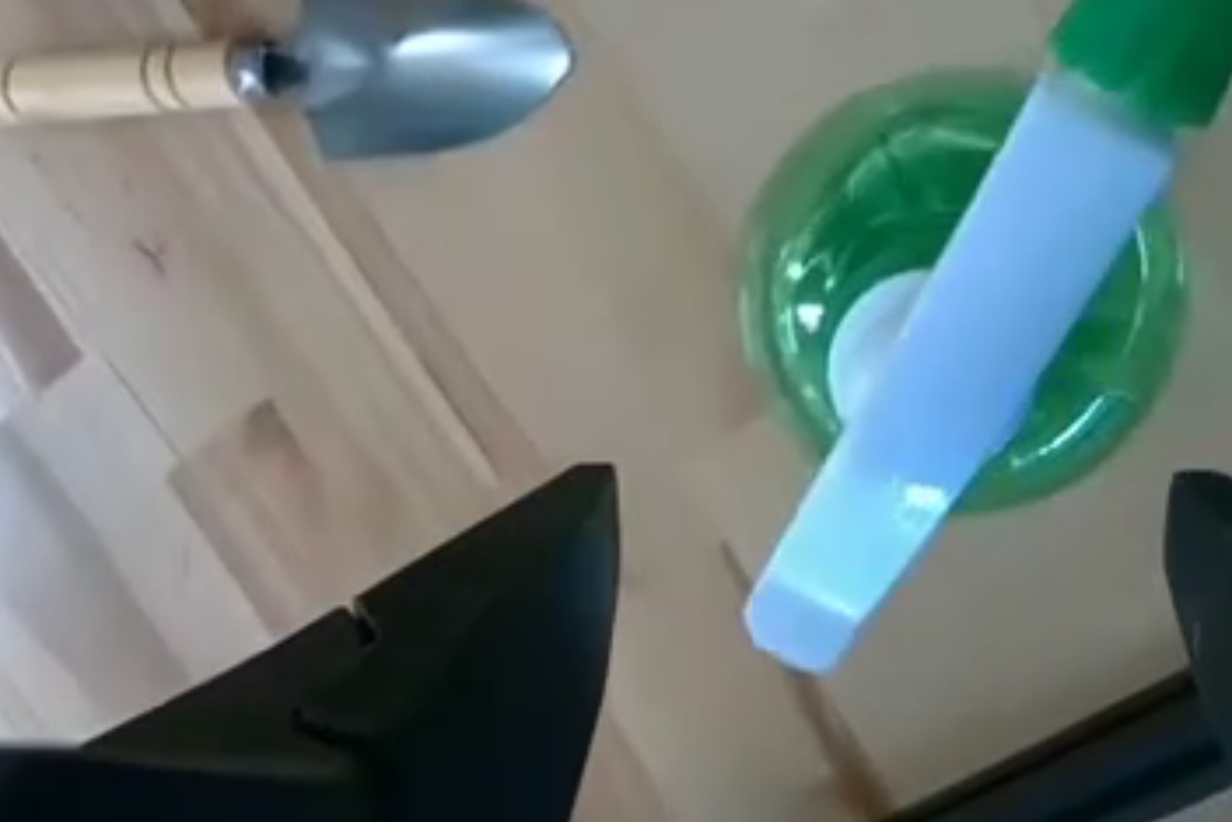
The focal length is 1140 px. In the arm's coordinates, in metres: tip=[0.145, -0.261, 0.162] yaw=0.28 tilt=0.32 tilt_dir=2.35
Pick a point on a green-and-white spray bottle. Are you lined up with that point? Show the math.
Green-and-white spray bottle: at (964, 278)
Going straight down, the gripper lands at: (904, 499)
Gap right in the picture ≈ 0.006 m
Gap up in the picture ≈ 0.024 m
Picture right, in the arm's axes = (cos(yaw), sin(yaw)) = (cos(0.28), sin(0.28)) = (0.961, 0.276)
Picture up, in the arm's axes = (-sin(yaw), cos(yaw)) = (-0.276, 0.961)
Move = gap right × picture right + gap up × picture up = 0.006 × (0.961, 0.276) + 0.024 × (-0.276, 0.961) = (-0.001, 0.025) m
Target = tip + move = (0.145, -0.261) + (-0.001, 0.025) = (0.144, -0.236) m
Length of the move = √((-0.001)² + 0.025²) = 0.025 m
Lined up (within 0.02 m)? 0.025 ≥ 0.02, so no
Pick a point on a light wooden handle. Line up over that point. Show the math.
Light wooden handle: at (155, 82)
Going straight down, the gripper lands at: (904, 499)
Gap right in the picture ≈ -0.196 m
Gap up in the picture ≈ 0.072 m
Picture right, in the arm's axes = (cos(yaw), sin(yaw)) = (cos(0.28), sin(0.28)) = (0.961, 0.276)
Picture up, in the arm's axes = (-sin(yaw), cos(yaw)) = (-0.276, 0.961)
Move = gap right × picture right + gap up × picture up = -0.196 × (0.961, 0.276) + 0.072 × (-0.276, 0.961) = (-0.208, 0.015) m
Target = tip + move = (0.145, -0.261) + (-0.208, 0.015) = (-0.063, -0.246) m
Length of the move = √((-0.208)² + 0.015²) = 0.209 m
Lined up already (within 0.02 m)? 0.209 ≥ 0.02, so no
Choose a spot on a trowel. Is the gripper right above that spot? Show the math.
Trowel: at (418, 64)
Going straight down, the gripper lands at: (904, 499)
Gap right in the picture ≈ -0.130 m
Gap up in the picture ≈ 0.075 m
Picture right, in the arm's axes = (cos(yaw), sin(yaw)) = (cos(0.28), sin(0.28)) = (0.961, 0.276)
Picture up, in the arm's axes = (-sin(yaw), cos(yaw)) = (-0.276, 0.961)
Move = gap right × picture right + gap up × picture up = -0.130 × (0.961, 0.276) + 0.075 × (-0.276, 0.961) = (-0.146, 0.036) m
Target = tip + move = (0.145, -0.261) + (-0.146, 0.036) = (-0.001, -0.225) m
Length of the move = √((-0.146)² + 0.036²) = 0.150 m
Lined up (within 0.02 m)? 0.150 ≥ 0.02, so no
